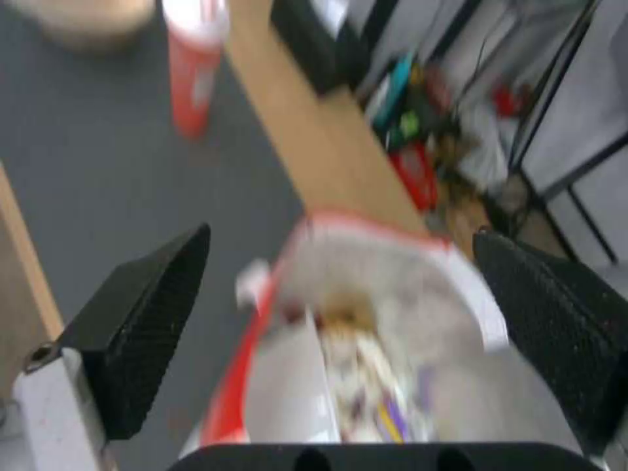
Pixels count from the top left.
whether pixel (286, 154) is farther from the viewer than pixel (338, 93)
[A] Yes
[B] No
B
Measure pixel (69, 153) to pixel (338, 93), straight line.
[A] 0.35 meters
[B] 0.97 meters
[C] 1.61 meters
[D] 0.58 meters
D
What's the camera's distance to pixel (331, 44)?
[A] 2.46 meters
[B] 0.73 meters
[C] 0.40 meters
[D] 1.34 meters
B
Which is at less depth: pixel (489, 184) or pixel (81, 148)?
[A] pixel (81, 148)
[B] pixel (489, 184)
A
Camera-to-pixel (69, 153) range?
[A] 0.50 meters
[B] 0.30 meters
[C] 0.86 meters
[D] 1.46 meters
A
